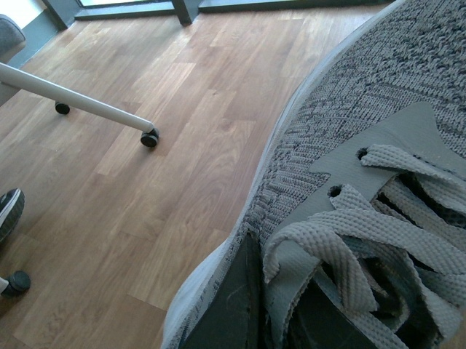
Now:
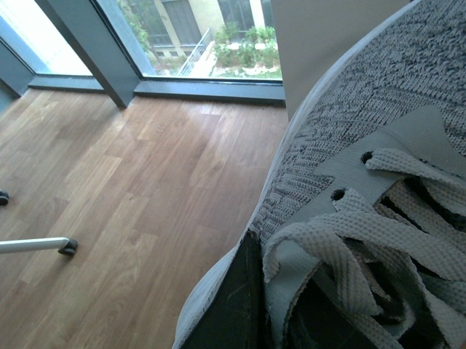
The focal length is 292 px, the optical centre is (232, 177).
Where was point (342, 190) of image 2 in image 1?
on the gripper
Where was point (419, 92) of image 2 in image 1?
moved
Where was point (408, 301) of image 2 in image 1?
on the gripper
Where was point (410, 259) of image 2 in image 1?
on the gripper
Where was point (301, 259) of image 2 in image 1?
on the gripper
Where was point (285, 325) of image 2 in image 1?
on the gripper
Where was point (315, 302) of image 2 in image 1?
on the gripper
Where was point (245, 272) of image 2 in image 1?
on the gripper
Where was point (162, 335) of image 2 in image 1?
out of view
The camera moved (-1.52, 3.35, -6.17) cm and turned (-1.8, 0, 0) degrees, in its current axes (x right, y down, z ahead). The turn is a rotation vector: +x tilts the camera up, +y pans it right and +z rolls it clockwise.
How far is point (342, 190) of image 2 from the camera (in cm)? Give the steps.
Match in image 1: it moves with the camera, so can't triangulate
Depth by eye ≈ 8.1 cm
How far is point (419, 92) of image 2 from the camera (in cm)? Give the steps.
Match in image 1: it moved, so can't triangulate
Depth by eye ≈ 8.9 cm
